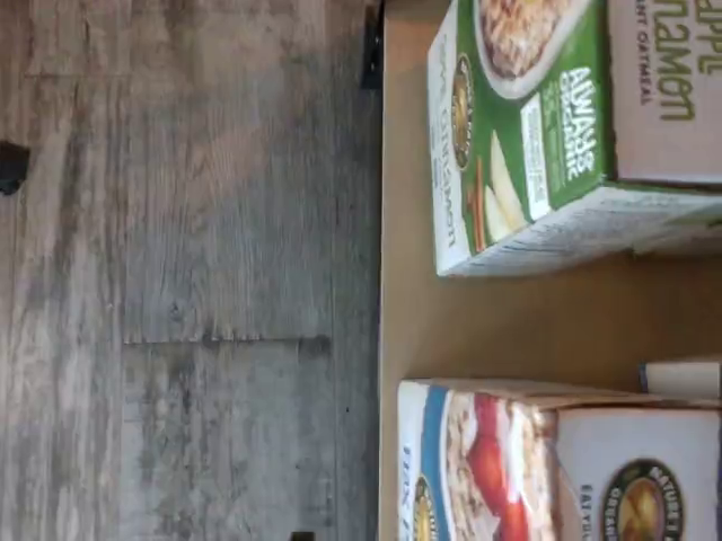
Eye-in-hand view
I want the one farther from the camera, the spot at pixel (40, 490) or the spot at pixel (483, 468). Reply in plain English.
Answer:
Between the spot at pixel (40, 490) and the spot at pixel (483, 468), the more distant from the lens is the spot at pixel (40, 490).
